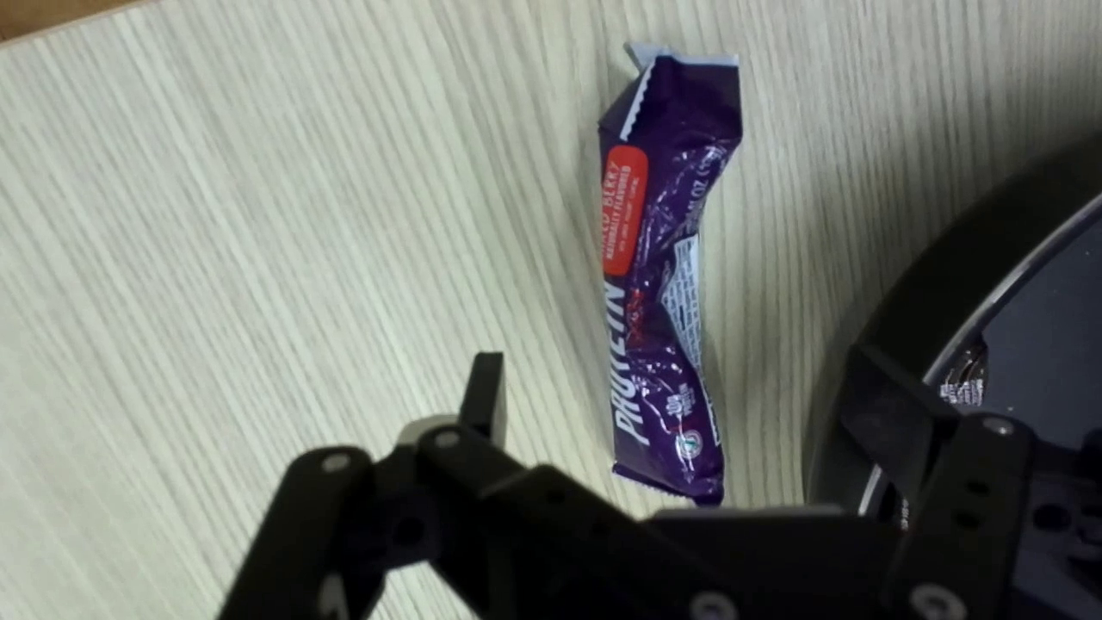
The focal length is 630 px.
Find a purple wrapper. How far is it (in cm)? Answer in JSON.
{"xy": [659, 284], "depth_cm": 18.3}
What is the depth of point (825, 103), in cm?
19.6
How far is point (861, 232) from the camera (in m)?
0.21
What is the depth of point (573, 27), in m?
0.18
